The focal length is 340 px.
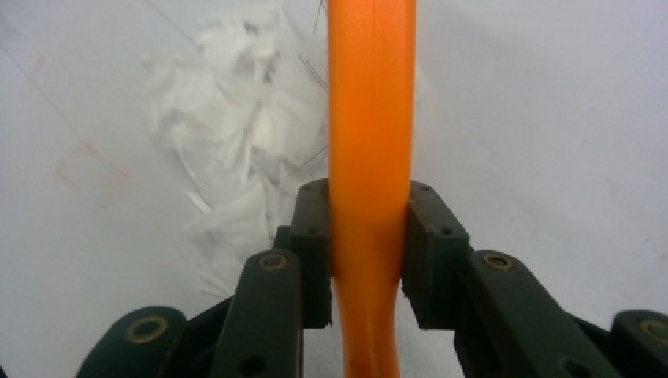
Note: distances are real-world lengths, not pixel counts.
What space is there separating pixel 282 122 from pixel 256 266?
0.450 feet

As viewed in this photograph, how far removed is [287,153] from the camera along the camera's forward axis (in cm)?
19.1

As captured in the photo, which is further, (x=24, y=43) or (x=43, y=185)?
(x=24, y=43)

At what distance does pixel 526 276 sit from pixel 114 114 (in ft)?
0.772

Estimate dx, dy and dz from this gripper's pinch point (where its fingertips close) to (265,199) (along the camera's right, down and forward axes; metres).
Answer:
(-0.045, -0.001, 0.071)

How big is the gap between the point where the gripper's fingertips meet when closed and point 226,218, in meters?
0.091

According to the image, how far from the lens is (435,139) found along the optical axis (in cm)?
18.4

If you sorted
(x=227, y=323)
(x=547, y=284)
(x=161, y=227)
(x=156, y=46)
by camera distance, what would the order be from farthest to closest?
(x=156, y=46) > (x=161, y=227) > (x=547, y=284) > (x=227, y=323)

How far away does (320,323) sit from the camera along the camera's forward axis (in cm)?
8.0

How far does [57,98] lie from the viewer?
220 mm

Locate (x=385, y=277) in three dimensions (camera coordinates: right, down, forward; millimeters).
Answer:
(14, 24, 93)

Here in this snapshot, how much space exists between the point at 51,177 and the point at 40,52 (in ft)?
0.308

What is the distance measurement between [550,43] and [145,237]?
250mm

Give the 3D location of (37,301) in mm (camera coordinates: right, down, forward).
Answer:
(-162, 62, 186)

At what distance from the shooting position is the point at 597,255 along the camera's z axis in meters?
0.162

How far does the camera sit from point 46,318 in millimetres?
183

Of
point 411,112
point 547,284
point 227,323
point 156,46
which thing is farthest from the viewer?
point 156,46

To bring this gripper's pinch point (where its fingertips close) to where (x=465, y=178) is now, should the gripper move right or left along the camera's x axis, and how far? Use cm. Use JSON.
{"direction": "right", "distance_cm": 6.0}

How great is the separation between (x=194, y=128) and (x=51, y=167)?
3.67 inches

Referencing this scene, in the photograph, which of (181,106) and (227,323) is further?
(181,106)

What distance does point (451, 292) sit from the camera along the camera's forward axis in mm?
77

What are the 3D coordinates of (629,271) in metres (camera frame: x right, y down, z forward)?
(0.138, 0.039, 0.159)

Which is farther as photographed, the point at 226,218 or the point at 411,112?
the point at 226,218

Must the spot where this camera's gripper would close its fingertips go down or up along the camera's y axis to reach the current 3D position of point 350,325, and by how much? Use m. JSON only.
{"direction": "down", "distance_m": 0.032}

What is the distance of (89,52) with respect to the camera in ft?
0.745

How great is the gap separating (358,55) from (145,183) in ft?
0.541

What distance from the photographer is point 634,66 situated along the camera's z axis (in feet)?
0.599
